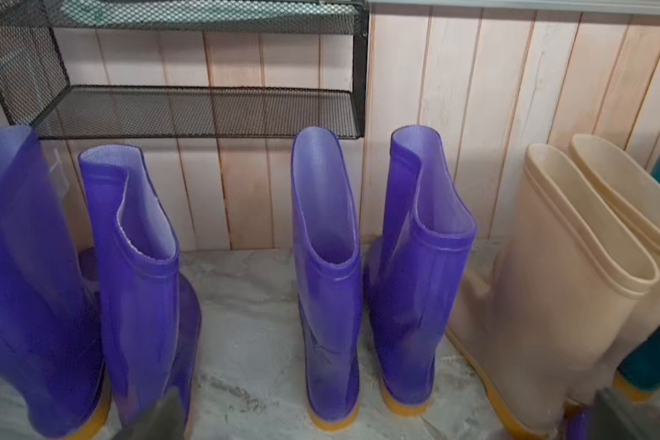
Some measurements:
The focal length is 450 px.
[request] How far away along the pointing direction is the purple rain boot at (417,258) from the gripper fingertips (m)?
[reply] 0.217 metres.
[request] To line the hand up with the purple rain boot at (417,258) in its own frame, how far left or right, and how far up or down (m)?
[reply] 0.025 metres to the right, 0.139 metres down.
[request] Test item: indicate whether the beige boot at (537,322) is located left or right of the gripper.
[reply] Right.
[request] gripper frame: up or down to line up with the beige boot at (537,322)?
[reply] Down.
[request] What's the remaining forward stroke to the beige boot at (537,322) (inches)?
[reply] 9.2 inches.
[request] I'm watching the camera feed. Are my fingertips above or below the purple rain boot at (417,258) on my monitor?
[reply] Below.
